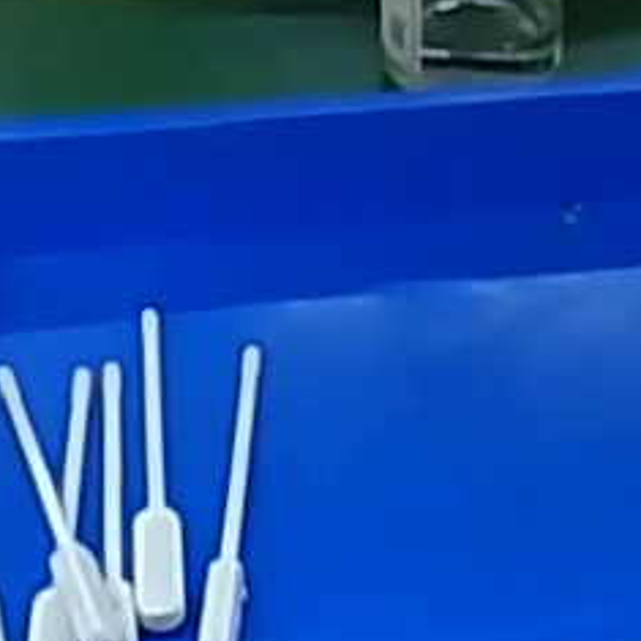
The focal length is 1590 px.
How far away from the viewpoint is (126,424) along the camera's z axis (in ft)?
1.772

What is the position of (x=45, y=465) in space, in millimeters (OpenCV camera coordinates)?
(-89, 47, 520)

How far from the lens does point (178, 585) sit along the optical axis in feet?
1.591

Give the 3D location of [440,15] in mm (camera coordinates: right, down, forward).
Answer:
(52, -131, 699)

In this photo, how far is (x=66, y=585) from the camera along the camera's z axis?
46.9cm

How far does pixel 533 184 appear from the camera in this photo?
2.058 feet

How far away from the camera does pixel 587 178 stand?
0.623m

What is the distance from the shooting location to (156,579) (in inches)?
19.16

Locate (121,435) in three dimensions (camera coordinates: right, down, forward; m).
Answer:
(-0.066, 0.038, 0.534)

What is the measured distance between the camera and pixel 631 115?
616 millimetres

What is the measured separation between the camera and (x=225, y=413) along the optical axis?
547mm

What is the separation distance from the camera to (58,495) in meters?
0.510
